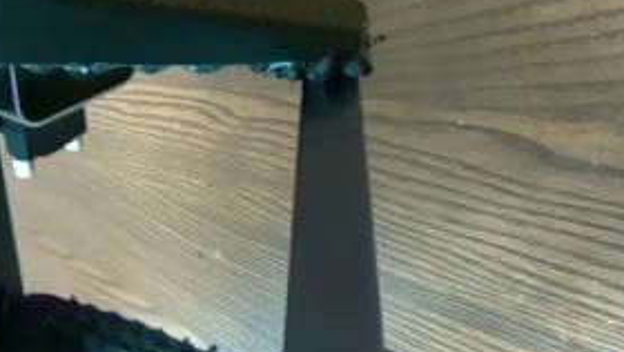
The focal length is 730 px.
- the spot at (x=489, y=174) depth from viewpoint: 25.3 centimeters
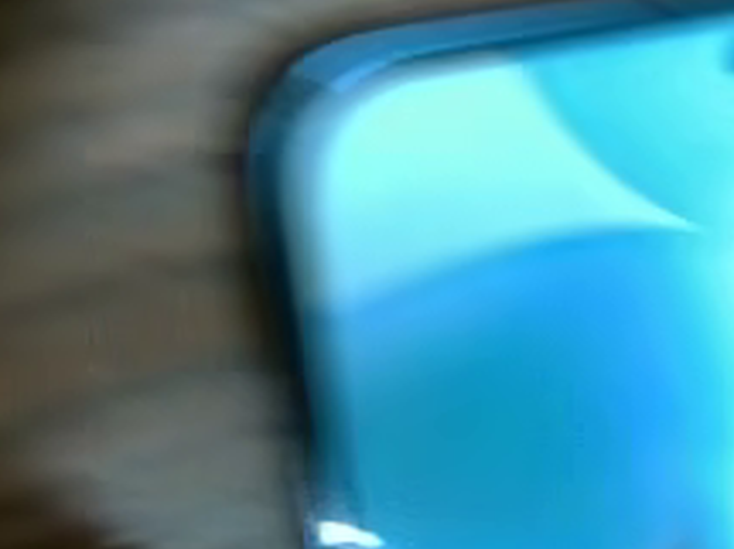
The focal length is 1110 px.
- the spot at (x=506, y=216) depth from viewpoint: 8.5 centimeters
